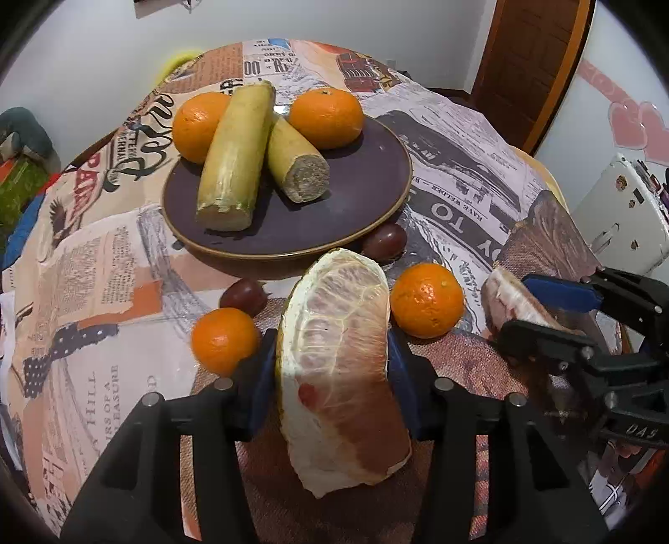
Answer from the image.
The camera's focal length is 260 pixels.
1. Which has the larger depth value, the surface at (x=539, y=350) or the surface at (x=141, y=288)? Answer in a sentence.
I'd go with the surface at (x=141, y=288).
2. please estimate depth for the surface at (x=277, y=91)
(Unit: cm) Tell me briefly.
Around 33.1 centimetres.
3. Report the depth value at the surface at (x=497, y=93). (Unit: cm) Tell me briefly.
Close to 137.4 centimetres.
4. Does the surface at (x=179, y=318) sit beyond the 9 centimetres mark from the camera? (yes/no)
Yes.
